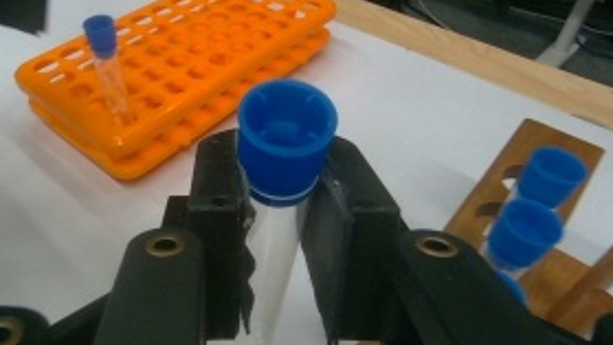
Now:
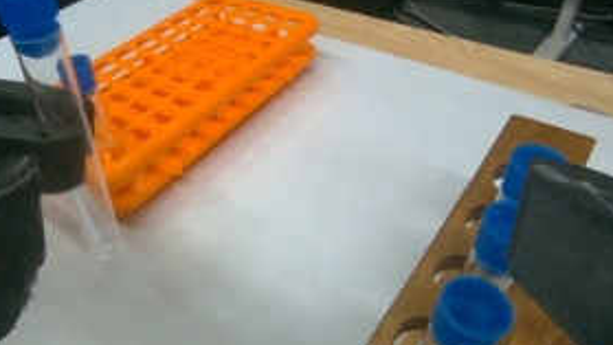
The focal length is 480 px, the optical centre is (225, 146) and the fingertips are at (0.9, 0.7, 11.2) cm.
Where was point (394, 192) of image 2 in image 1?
[398, 183]
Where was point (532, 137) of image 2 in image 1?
[545, 142]
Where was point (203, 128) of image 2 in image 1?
[213, 102]
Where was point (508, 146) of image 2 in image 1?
[521, 148]
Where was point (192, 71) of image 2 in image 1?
[207, 44]
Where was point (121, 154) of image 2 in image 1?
[133, 120]
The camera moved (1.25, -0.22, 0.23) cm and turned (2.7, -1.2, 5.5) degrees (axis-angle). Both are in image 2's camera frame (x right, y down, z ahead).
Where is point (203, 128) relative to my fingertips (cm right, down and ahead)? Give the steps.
Same point in image 1: (213, 102)
Lens distortion: small
Without the rotation = (213, 102) rotated by (-2.7, 1.2, -5.5) degrees = (220, 126)
Parallax in x = 220 − 203 = 17 px
Pixels from centre = 220 − 225 = -5 px
Depth = (focal length × move right − pixels from centre × move ahead) ÷ parallax = (480 × 1.25 − (-5) × 0.23) ÷ 17 = (600 − (-1.15)) ÷ 17 = 601.15 ÷ 17 = 35.4 cm
Right of the camera = (x − centre x) × depth ÷ focal length = (203 − 225) × 35.4 ÷ 480 = -1.6 cm
Down from the camera = (y − centre y) × depth ÷ focal length = (128 − 146) × 35.4 ÷ 480 = -1.3 cm
From the fingertips = (right, down, depth) − fingertips = (-1.6, -1.3, 35.4) − (0.9, 0.7, 11.2) = (-2.5, -2.0, 24.2) cm
Between the fingers? no
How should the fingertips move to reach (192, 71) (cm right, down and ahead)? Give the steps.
Same point in image 1: (207, 44)
Lens distortion: small
Without the rotation = (207, 44) rotated by (-2.7, 1.2, -5.5) degrees = (209, 69)
Parallax in x = 209 − 192 = 17 px
Pixels from centre = 209 − 225 = -16 px
Depth = (focal length × move right − pixels from centre × move ahead) ÷ parallax = (480 × 1.25 − (-16) × 0.23) ÷ 17 = (600 − (-3.68)) ÷ 17 = 603.68 ÷ 17 = 35.5 cm
Right of the camera = (x − centre x) × depth ÷ focal length = (192 − 225) × 35.5 ÷ 480 = -2.4 cm
Down from the camera = (y − centre y) × depth ÷ focal length = (71 − 146) × 35.5 ÷ 480 = -5.5 cm
From the fingertips = (right, down, depth) − fingertips = (-2.4, -5.5, 35.5) − (0.9, 0.7, 11.2) = (-3.3, -6.2, 24.3) cm
Between the fingers? no
